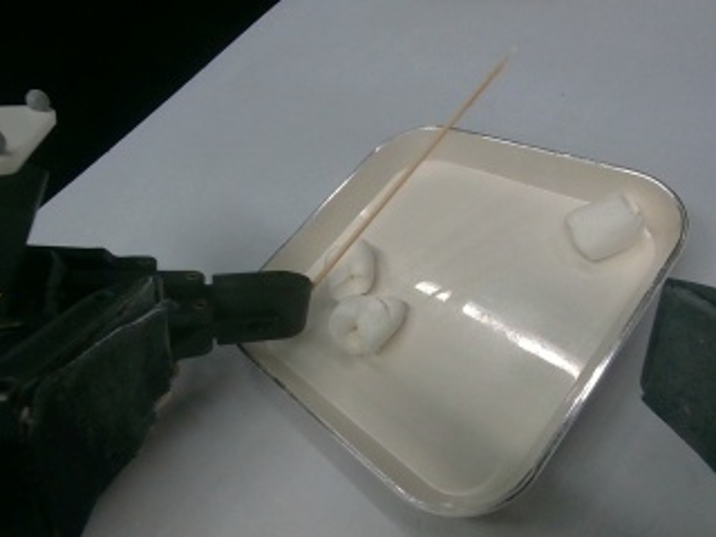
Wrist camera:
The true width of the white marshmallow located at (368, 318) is 31 mm.
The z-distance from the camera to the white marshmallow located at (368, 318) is 205 mm.
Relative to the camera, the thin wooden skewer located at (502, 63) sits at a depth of 291 mm.
